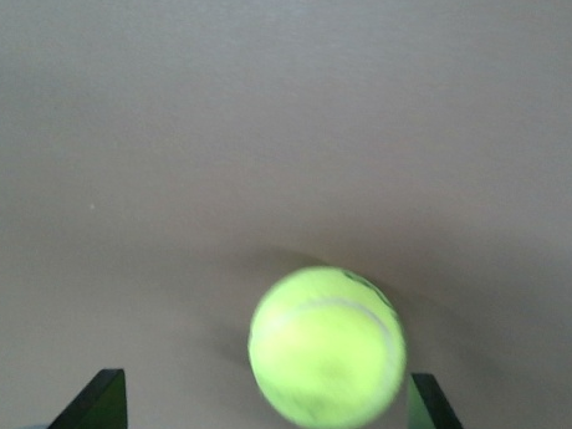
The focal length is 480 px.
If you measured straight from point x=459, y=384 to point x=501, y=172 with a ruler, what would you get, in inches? 4.3 in
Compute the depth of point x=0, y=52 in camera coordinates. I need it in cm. 24.4 cm
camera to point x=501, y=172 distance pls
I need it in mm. 221 mm
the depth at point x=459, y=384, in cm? 24.3 cm
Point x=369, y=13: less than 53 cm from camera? yes
